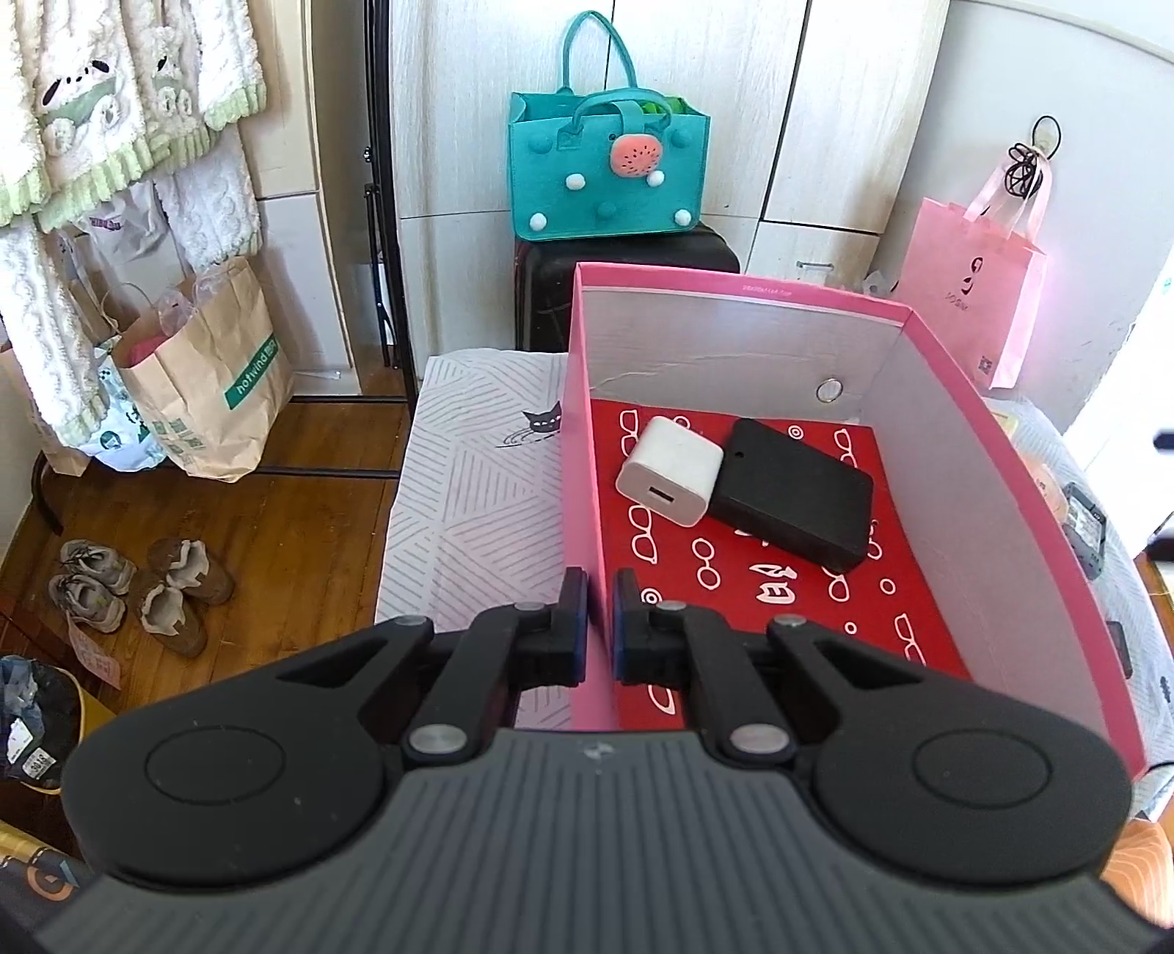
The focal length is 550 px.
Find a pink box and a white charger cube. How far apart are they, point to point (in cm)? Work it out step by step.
Pink box: pixel (682, 339), depth ≈ 29.5 cm
White charger cube: pixel (670, 468), depth ≈ 25.4 cm
Difference in the image plane ≈ 7.1 cm
Depth difference = 29.5 − 25.4 = 4.1 cm
Total distance = √(difference in the image plane² + depth difference²) = √(7.1² + 4.1²) = 8.2 cm
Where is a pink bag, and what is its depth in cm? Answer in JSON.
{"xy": [972, 276], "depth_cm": 77.3}
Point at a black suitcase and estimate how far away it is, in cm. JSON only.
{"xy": [544, 266], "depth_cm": 77.4}
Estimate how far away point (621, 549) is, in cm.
24.5
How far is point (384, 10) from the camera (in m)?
0.58
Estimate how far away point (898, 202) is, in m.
1.02
